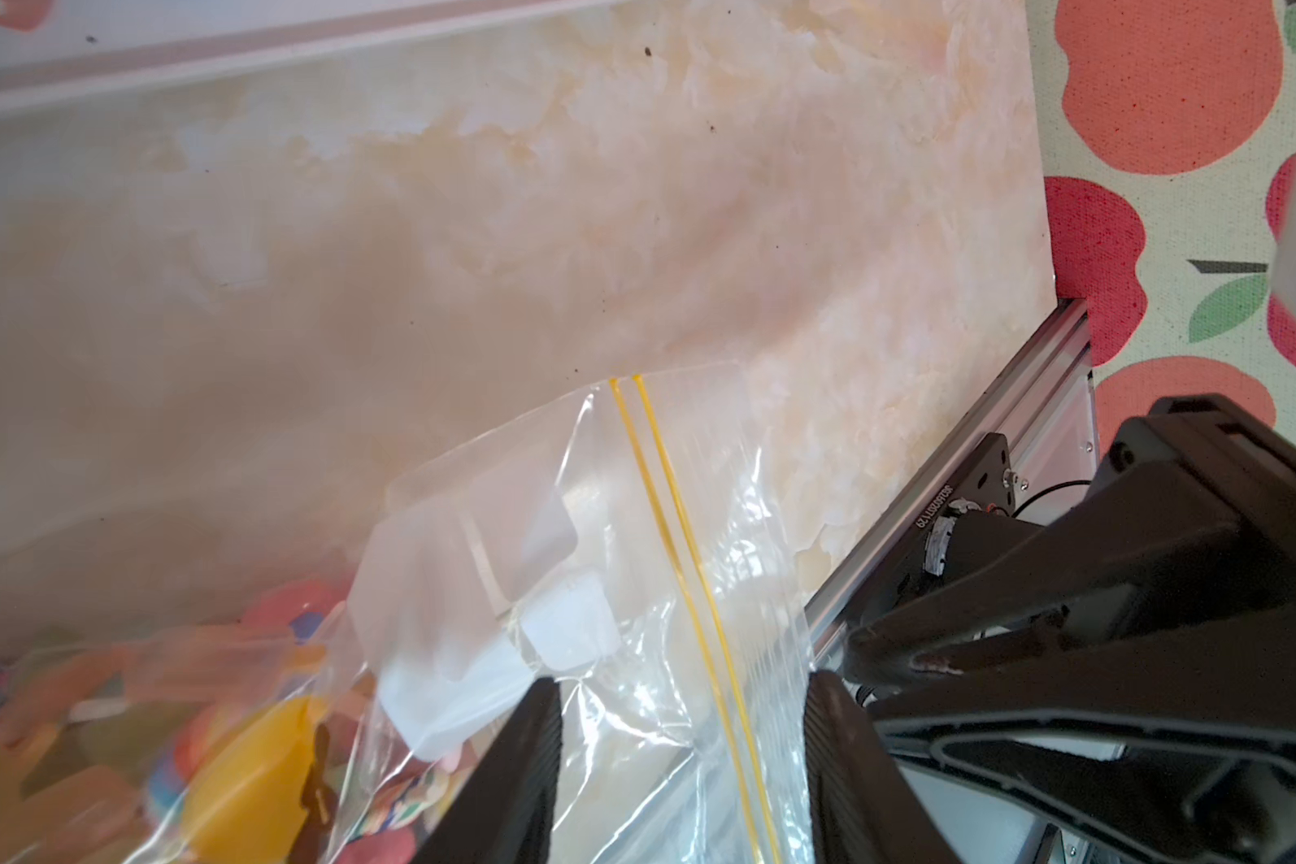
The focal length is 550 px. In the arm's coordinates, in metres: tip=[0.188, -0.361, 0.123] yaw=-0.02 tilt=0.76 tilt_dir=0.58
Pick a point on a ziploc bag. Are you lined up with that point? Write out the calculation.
Ziploc bag: pixel (193, 754)
Going straight down, the gripper lands at: (576, 621)
Gap right in the picture ≈ -0.067 m
Gap up in the picture ≈ -0.014 m
Picture right, in the arm's axes = (cos(yaw), sin(yaw)) = (cos(-0.02), sin(-0.02)) = (1.000, -0.020)
Picture up, in the arm's axes = (-sin(yaw), cos(yaw)) = (0.020, 1.000)
Move = gap right · picture right + gap up · picture up = -0.067 · (1.000, -0.020) + (-0.014) · (0.020, 1.000) = (-0.067, -0.013) m
New position = tip + move = (0.188, -0.361) + (-0.067, -0.013) = (0.121, -0.374) m
Length of the move = √((-0.067)² + (-0.013)²) = 0.068 m
Lined up (within 0.02 m)? 0.068 ≥ 0.02, so no
